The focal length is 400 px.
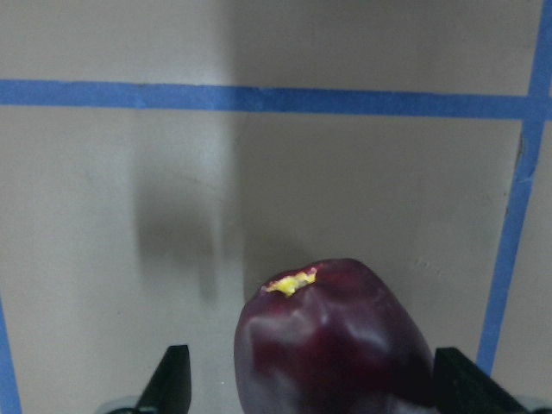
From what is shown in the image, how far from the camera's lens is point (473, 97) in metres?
0.17

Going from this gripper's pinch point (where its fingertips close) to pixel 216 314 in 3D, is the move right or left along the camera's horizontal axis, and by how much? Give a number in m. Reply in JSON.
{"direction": "left", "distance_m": 0.042}

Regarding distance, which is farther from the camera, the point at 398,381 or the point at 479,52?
the point at 479,52

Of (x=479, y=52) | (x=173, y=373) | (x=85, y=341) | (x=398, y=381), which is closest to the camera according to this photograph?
(x=173, y=373)

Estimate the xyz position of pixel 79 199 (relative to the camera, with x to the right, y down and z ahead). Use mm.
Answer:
(-85, -4, 172)

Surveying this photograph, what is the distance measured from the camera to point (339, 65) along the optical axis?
165mm

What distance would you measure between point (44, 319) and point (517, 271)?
229 millimetres

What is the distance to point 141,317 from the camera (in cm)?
19.0

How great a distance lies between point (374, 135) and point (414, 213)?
0.137ft

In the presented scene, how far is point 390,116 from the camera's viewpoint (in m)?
0.17

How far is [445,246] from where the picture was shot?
0.19m

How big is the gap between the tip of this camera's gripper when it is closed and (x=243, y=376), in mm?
30

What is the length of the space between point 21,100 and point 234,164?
88 mm

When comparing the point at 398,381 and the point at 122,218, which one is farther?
the point at 122,218

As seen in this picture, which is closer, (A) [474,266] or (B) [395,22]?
(B) [395,22]

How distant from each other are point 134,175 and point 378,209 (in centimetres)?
10.9

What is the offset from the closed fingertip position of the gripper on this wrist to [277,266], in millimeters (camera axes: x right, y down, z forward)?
(-13, -30, 28)

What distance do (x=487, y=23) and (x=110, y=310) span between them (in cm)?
20.8

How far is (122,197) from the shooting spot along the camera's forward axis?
17.3 cm

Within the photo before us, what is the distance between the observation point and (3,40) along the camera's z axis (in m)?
0.15

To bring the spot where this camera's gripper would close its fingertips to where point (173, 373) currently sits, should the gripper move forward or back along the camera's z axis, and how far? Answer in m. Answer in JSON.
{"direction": "back", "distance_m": 0.034}

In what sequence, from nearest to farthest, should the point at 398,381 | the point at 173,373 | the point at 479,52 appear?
the point at 173,373 → the point at 398,381 → the point at 479,52

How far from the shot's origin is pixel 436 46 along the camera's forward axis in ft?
0.54

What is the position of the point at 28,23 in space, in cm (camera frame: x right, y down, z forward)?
(-9.5, -7.1, 15.2)

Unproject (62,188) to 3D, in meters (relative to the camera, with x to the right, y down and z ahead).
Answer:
(-0.092, -0.009, 0.170)

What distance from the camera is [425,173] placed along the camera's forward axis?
181 millimetres

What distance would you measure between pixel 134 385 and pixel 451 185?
181 mm
